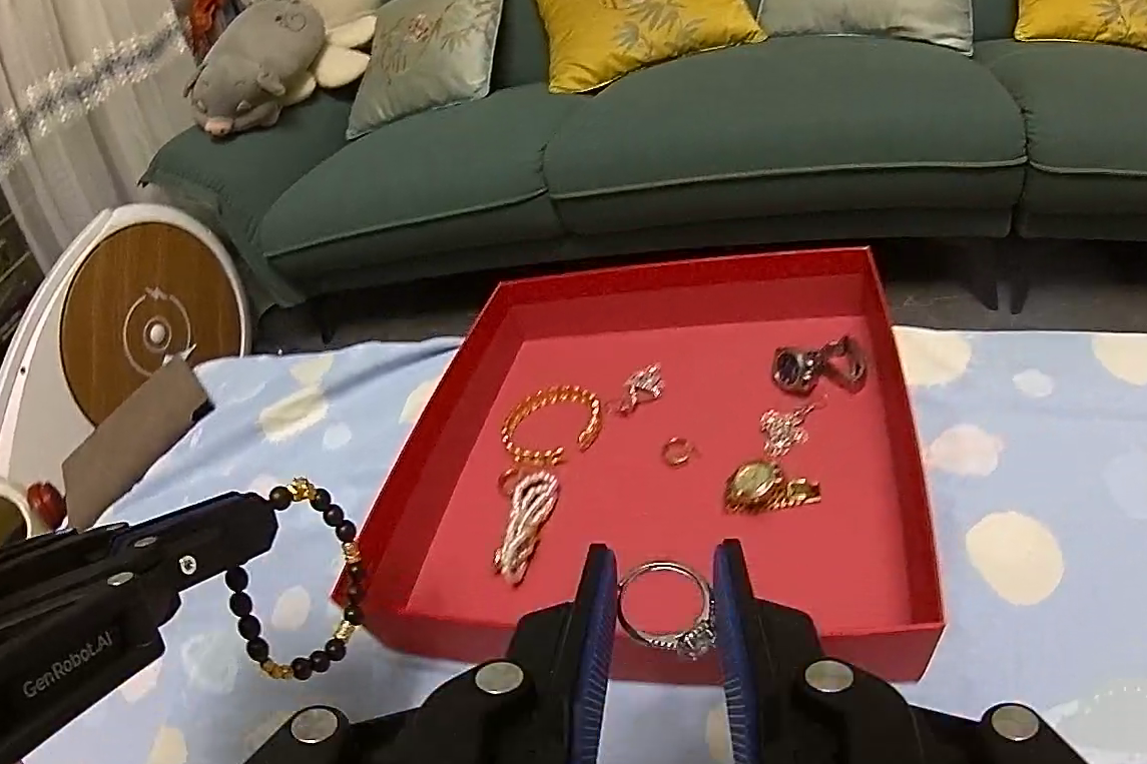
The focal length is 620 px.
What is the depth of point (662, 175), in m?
0.823
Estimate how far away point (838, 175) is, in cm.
76.2
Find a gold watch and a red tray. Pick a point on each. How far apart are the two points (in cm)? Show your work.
Gold watch: at (758, 489), depth ≈ 27.1 cm
Red tray: at (852, 556), depth ≈ 25.1 cm
Difference across the image ≈ 4.8 cm
Depth difference = 27.1 - 25.1 = 2.0 cm
Straight-line distance = sqrt(difference across the image^2 + depth difference^2) = sqrt(4.8^2 + 2.0^2) = 5.2 cm
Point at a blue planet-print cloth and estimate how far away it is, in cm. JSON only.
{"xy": [1142, 561], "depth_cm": 20.5}
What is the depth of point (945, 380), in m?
0.312
